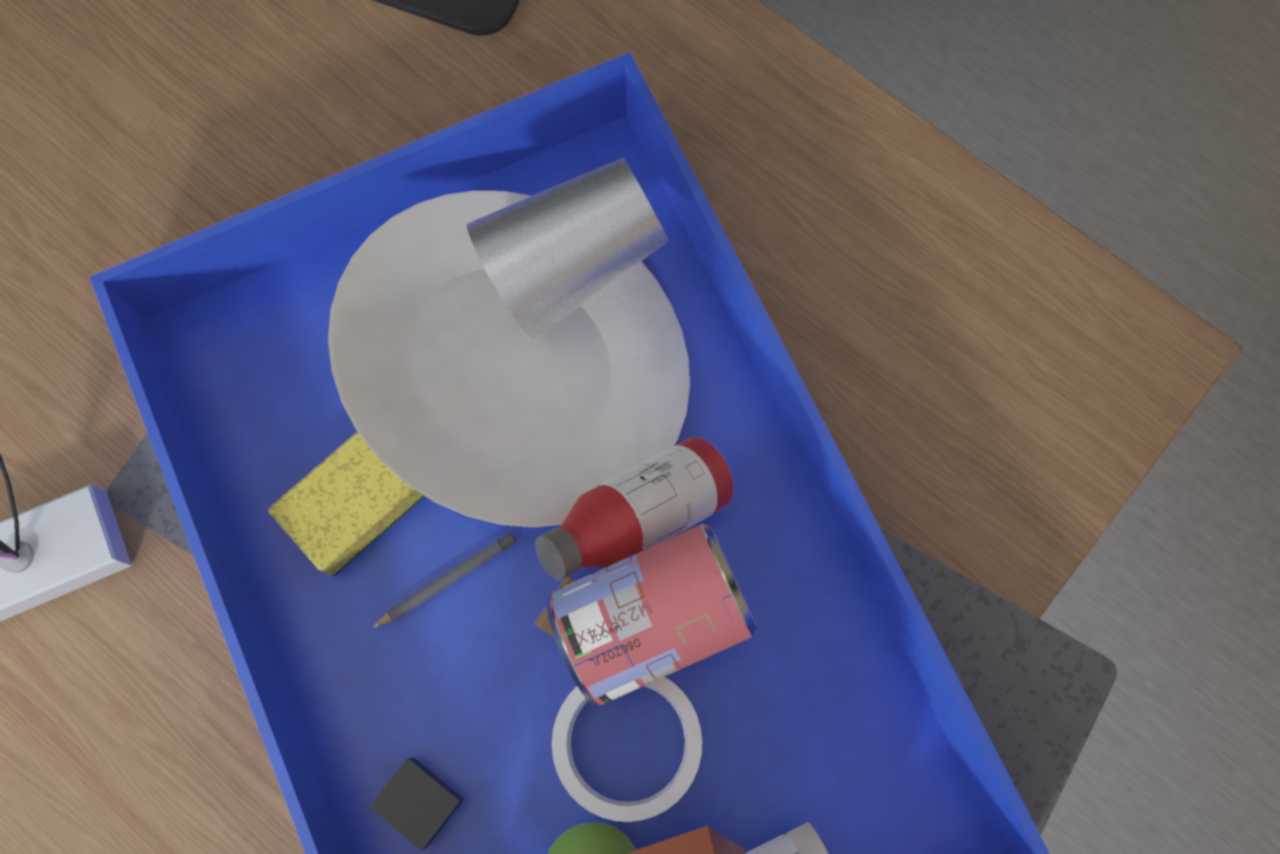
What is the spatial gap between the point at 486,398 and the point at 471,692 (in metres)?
0.198

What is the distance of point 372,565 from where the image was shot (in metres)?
0.814

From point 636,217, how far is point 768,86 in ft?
0.733

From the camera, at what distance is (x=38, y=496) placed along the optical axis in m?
0.830

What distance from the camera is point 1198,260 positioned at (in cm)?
161.1

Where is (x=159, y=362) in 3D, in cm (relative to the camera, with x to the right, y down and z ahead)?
(-34.3, -4.6, 84.0)

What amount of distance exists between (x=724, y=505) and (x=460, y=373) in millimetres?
199

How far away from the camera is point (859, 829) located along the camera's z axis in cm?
77.0

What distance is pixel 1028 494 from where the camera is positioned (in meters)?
0.829

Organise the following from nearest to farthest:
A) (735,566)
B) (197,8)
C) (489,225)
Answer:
(489,225) < (735,566) < (197,8)

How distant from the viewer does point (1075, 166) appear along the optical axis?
1647 mm

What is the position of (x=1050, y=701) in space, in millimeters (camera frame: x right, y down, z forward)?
(276, 185, 793)

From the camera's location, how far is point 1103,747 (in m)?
1.451

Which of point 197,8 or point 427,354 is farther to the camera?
point 197,8

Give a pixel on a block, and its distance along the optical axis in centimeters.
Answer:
(416,803), 75.3 centimeters

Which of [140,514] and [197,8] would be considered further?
[197,8]

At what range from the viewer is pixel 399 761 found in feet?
2.563

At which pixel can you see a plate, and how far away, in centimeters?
(494, 383), 80.6 centimeters

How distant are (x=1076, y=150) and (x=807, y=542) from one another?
1.079 metres
